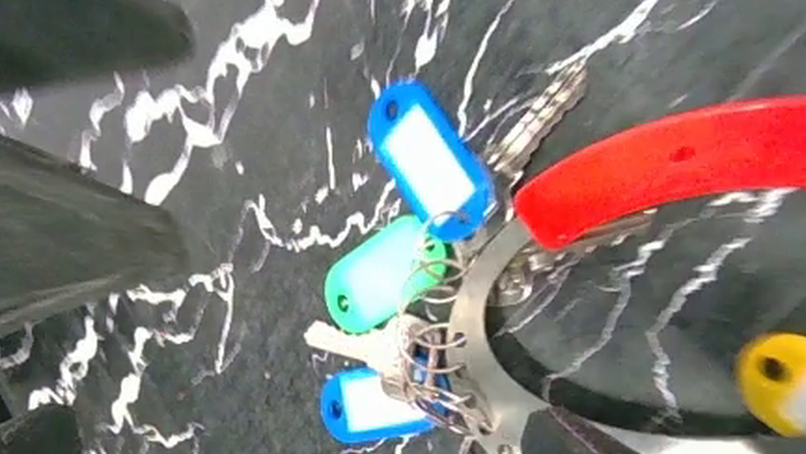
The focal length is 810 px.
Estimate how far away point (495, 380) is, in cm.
20.6
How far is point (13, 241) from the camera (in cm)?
13.6
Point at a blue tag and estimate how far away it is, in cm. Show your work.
Position in the image: (433, 167)
Edges: (398, 184), (459, 138)
Apparent span = sqrt((459 - 398)**2 + (184 - 138)**2) = 76 px
True span ~ 2.0 cm
Distance from the camera = focal length * true span / apparent span = 810 * 2.0 / 76 = 21.3 cm
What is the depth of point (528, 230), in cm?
19.6
